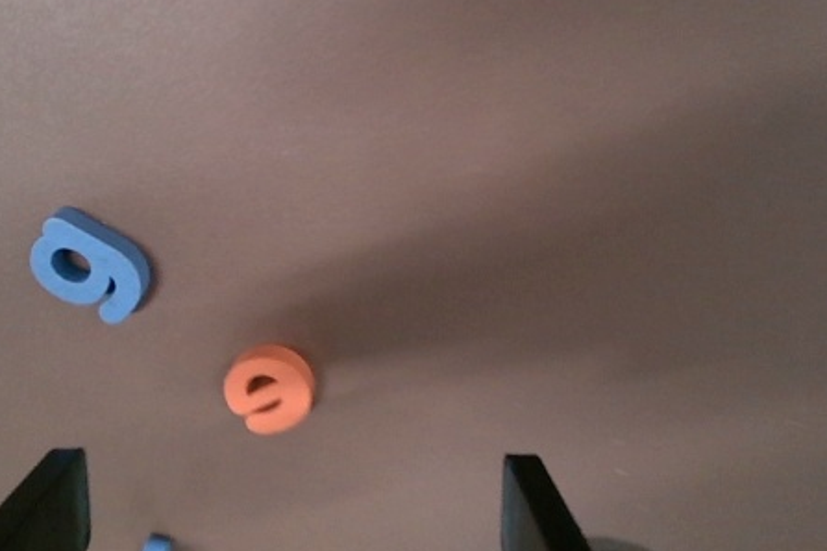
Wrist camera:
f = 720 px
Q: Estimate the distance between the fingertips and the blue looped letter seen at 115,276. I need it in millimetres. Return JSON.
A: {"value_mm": 78}
